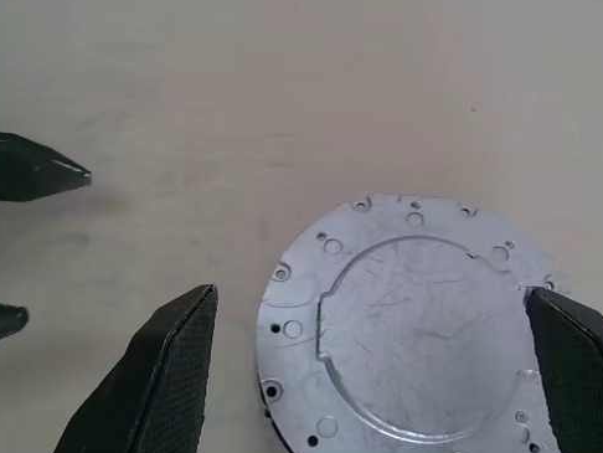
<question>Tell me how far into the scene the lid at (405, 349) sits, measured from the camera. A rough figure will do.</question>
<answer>Roughly 5 inches.</answer>
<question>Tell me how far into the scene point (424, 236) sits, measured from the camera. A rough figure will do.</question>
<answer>Roughly 6 inches.</answer>
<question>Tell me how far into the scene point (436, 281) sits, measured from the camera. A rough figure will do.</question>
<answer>Roughly 6 inches.</answer>
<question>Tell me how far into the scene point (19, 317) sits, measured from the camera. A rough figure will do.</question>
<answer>Roughly 6 inches.</answer>
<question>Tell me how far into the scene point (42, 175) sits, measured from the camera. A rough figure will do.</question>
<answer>Roughly 8 inches.</answer>
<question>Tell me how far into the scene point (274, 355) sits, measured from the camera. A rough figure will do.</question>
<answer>Roughly 5 inches.</answer>
